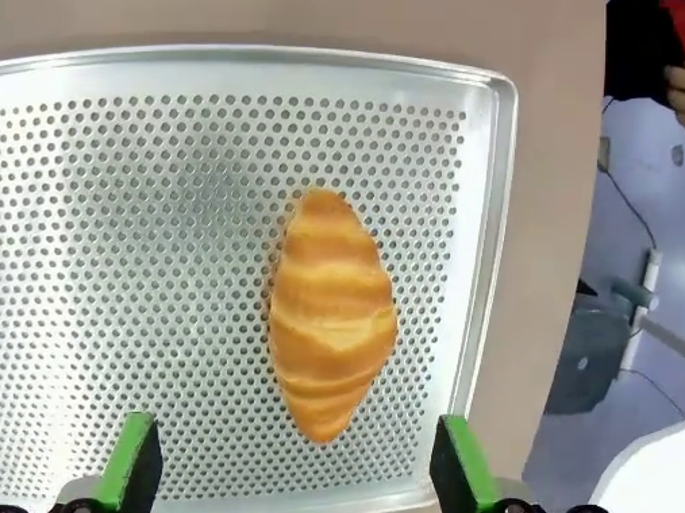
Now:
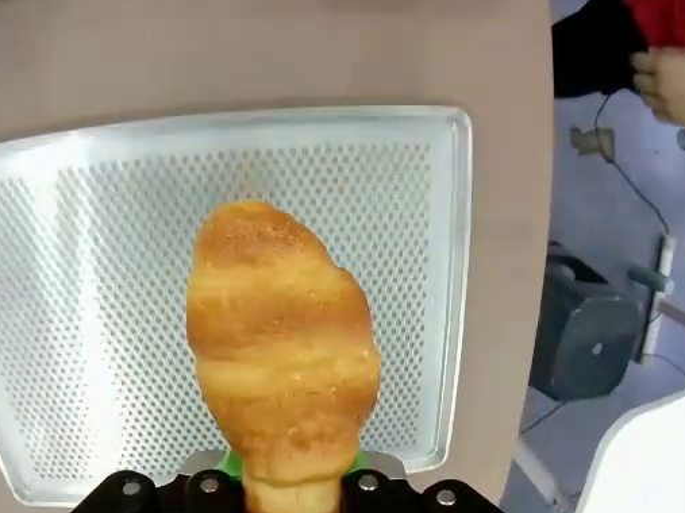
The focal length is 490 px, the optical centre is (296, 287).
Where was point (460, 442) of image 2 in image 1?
hidden
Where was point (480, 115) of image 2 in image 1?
[526, 83]
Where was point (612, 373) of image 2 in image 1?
[596, 389]
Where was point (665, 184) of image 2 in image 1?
[656, 198]
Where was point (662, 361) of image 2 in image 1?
[639, 377]
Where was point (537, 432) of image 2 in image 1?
hidden
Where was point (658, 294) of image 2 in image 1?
[640, 310]
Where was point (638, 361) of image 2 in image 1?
[616, 376]
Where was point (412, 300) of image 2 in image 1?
[427, 305]
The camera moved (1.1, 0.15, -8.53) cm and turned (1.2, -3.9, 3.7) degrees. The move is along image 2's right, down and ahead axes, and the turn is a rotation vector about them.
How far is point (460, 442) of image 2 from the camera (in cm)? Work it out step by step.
Same point in image 1: hidden, so can't triangulate
Depth ~ 43.1 cm
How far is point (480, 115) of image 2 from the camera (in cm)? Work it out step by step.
Same point in image 1: (526, 83)
Lens distortion: too large to triangulate
Depth ~ 33.5 cm
